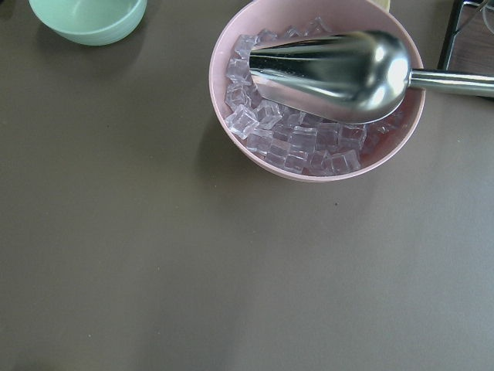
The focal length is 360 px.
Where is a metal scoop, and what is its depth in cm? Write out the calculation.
Position in the image: (352, 77)
Opposite edges: (366, 31), (378, 119)
Apparent size = √((378 - 366)² + (119 - 31)²) = 89 px
True size ≈ 7.7 cm
Distance from the camera = focal length × true size / apparent size = 360 × 7.7 / 89 = 31.1 cm
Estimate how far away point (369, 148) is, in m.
0.35
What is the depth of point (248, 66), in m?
0.36
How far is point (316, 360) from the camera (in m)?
0.36
